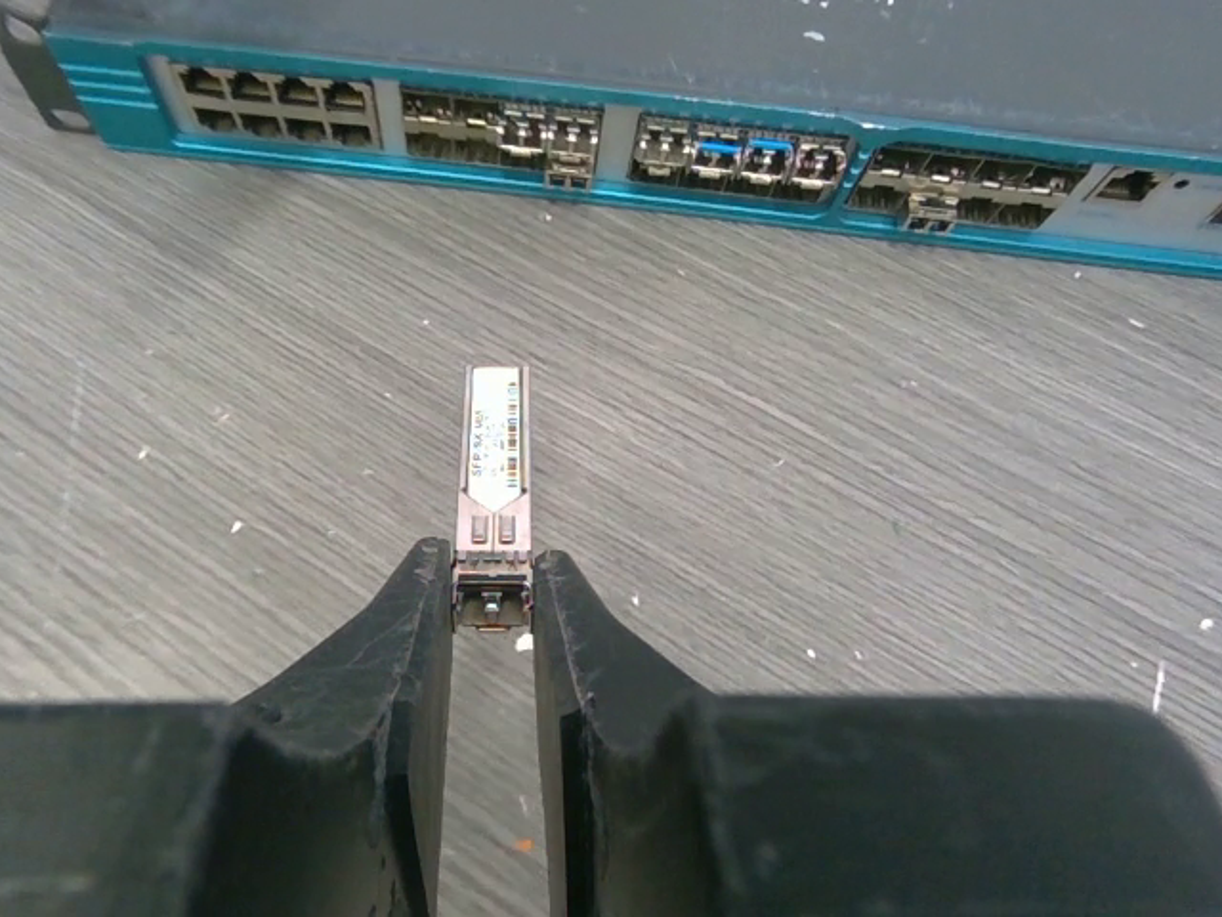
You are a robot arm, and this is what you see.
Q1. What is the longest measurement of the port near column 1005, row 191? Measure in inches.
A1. 2.2 in.

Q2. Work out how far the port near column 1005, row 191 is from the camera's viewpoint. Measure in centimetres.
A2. 23.4 cm.

